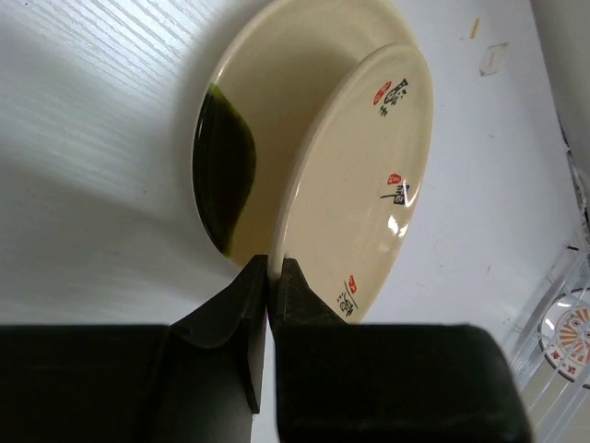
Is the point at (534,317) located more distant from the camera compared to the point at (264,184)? Yes
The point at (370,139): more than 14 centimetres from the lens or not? Yes
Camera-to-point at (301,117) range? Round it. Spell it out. Eighteen centimetres
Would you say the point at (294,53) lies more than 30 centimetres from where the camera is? No
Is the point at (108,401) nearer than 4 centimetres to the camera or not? Yes
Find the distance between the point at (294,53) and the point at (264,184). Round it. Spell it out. Six centimetres
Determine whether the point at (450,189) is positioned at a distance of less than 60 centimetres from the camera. Yes
